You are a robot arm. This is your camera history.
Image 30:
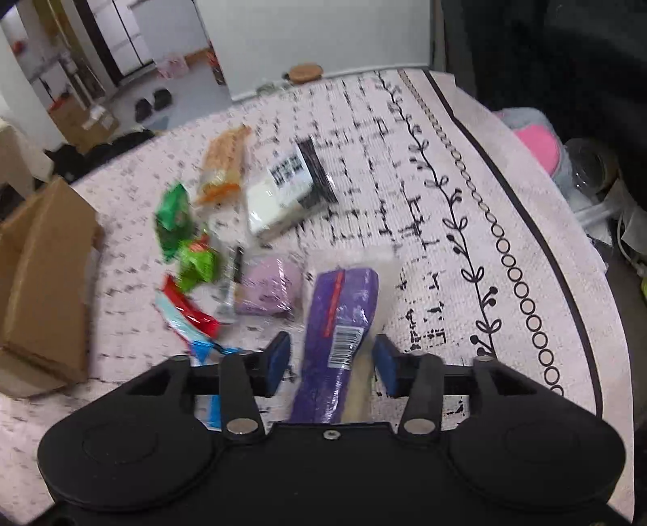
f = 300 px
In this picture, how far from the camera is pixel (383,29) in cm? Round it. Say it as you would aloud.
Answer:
ninety-five centimetres
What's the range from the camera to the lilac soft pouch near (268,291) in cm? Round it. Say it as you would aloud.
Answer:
eighteen centimetres
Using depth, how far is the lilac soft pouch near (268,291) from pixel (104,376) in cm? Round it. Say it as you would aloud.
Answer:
eighteen centimetres
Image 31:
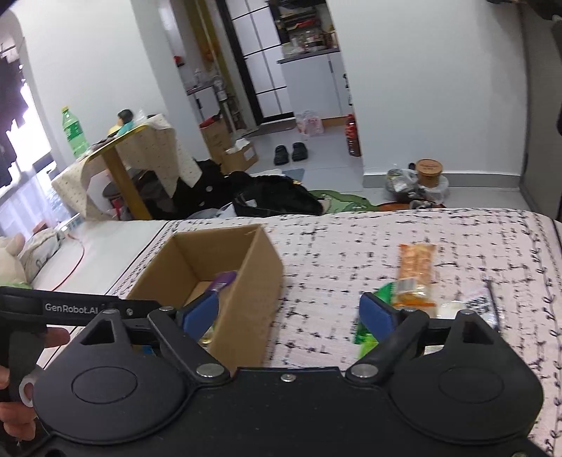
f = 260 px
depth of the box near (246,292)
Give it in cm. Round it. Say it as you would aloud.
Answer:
twenty-five centimetres
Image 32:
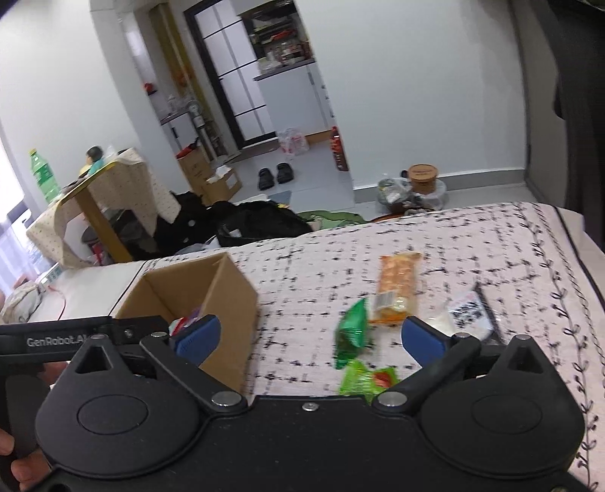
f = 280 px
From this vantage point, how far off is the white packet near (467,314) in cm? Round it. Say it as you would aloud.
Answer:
twenty-one centimetres
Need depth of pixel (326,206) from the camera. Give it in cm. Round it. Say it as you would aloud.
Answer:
one hundred forty-eight centimetres
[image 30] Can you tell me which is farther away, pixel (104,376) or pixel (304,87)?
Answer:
pixel (304,87)
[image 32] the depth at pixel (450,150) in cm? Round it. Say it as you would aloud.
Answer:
one hundred thirteen centimetres
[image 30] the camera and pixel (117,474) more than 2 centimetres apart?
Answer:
yes
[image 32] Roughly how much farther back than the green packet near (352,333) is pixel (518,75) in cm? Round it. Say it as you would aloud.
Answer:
fifty-six centimetres
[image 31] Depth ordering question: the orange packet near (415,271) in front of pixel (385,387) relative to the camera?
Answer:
no
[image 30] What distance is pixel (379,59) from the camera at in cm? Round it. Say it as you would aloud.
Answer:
one hundred nine centimetres
